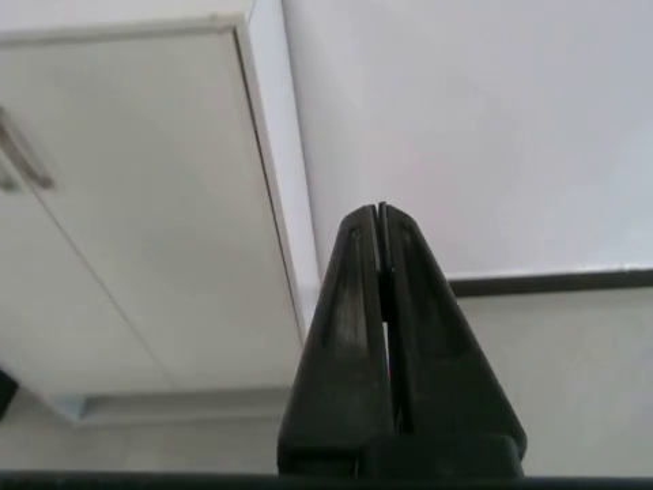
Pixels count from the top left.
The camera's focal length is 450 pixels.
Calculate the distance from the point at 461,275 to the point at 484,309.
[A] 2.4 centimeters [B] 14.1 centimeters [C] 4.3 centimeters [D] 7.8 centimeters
B
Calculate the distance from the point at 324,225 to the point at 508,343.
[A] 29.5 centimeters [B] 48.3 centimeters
B
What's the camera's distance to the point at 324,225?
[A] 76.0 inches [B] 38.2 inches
B
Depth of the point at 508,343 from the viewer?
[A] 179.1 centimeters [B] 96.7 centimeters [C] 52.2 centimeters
B
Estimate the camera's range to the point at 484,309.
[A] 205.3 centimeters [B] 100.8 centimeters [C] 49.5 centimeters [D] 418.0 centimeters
B
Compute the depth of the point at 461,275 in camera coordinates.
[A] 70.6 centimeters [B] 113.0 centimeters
B
